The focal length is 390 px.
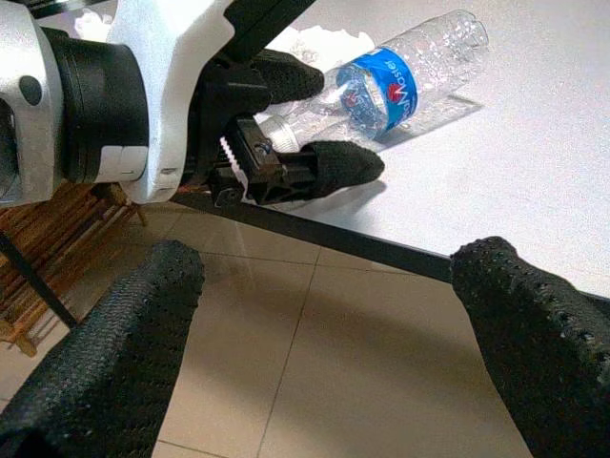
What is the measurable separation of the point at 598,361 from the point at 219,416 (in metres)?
0.850

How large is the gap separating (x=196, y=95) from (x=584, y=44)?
1.032 feet

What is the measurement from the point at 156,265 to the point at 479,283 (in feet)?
0.238

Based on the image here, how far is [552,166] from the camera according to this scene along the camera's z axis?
21.1 centimetres

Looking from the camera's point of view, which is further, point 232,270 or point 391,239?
point 232,270

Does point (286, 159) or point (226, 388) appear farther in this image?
point (226, 388)

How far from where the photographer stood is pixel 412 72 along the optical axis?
227 mm

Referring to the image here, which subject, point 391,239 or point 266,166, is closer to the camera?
point 266,166

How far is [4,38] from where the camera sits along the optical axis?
0.336 ft

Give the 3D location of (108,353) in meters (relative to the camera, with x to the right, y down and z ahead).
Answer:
(-0.031, 0.020, 0.060)

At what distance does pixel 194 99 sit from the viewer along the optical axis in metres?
0.132

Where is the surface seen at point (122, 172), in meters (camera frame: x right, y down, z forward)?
(-0.064, -0.019, 0.134)

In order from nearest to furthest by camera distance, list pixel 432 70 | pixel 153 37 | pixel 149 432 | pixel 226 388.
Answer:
pixel 149 432 → pixel 153 37 → pixel 432 70 → pixel 226 388

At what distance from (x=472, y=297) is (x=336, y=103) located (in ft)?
0.505

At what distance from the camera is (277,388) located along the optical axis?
813 mm

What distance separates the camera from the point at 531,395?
71 millimetres

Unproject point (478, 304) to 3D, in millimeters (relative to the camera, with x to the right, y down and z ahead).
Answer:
(40, 18, 88)

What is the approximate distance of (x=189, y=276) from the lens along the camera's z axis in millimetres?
90

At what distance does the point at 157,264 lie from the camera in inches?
3.28

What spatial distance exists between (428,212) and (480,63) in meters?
0.120

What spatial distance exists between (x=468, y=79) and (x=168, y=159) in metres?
0.209

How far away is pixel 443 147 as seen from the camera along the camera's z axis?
0.779 feet

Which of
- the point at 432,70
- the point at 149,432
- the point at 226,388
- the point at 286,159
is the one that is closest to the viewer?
the point at 149,432
